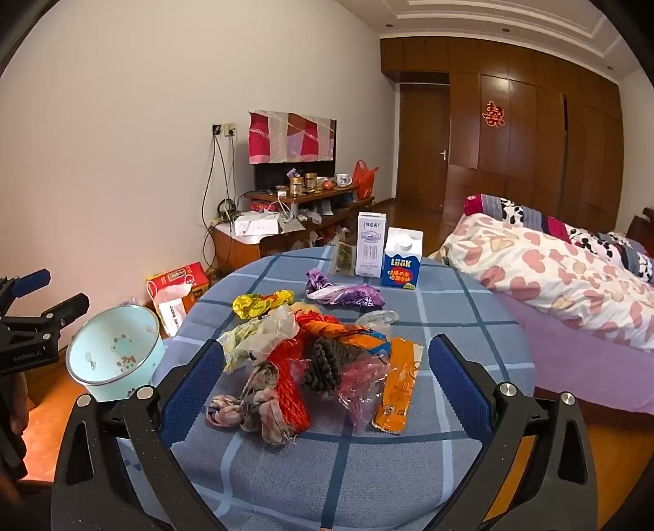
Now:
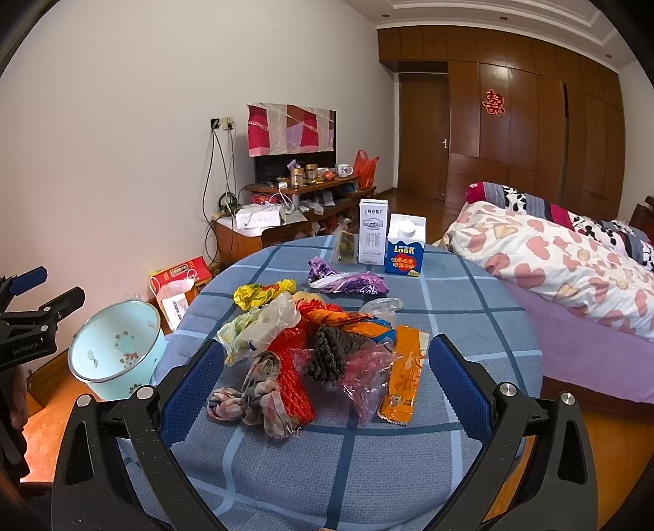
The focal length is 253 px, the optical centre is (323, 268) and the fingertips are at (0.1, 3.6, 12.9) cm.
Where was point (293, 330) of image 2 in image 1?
[291, 340]
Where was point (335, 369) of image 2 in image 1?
[332, 379]
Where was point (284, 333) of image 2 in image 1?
[283, 344]
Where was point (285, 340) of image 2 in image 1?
[283, 350]
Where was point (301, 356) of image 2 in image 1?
[298, 366]
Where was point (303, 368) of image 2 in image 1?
[301, 378]
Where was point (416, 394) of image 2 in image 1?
[409, 404]
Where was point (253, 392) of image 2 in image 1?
[252, 400]
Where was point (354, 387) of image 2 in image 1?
[349, 396]
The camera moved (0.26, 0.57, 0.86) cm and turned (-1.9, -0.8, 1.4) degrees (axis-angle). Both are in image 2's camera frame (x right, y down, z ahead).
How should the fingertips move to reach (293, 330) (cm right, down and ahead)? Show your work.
Match in image 1: (291, 340)
Lens distortion: small
Without the rotation = (291, 340) rotated by (1.9, 0.8, -1.4) degrees = (296, 332)
Disparity in x = 296 - 293 = 3 px, too small to triangulate
Depth by eye ~ 27.3 cm
Right of the camera ~ -3.3 cm
Down from the camera ~ 6.9 cm
Offset = (right, down, depth) - fingertips = (-3.3, 6.9, 27.3) - (0.1, 3.6, 12.9) = (-3.4, 3.3, 14.4) cm
Between the fingers? no
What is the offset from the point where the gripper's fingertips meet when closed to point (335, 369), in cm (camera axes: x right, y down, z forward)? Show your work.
Match in image 1: (332, 379)
Lens distortion: small
Without the rotation = (332, 379) rotated by (1.9, 0.8, -1.4) degrees = (338, 369)
Disparity in x = 338 - 335 = 3 px, too small to triangulate
Depth by eye ~ 20.6 cm
Right of the camera ~ 1.0 cm
Down from the camera ~ 8.7 cm
Offset = (right, down, depth) - fingertips = (1.0, 8.7, 20.6) - (0.1, 3.6, 12.9) = (0.9, 5.1, 7.7) cm
Between the fingers? no
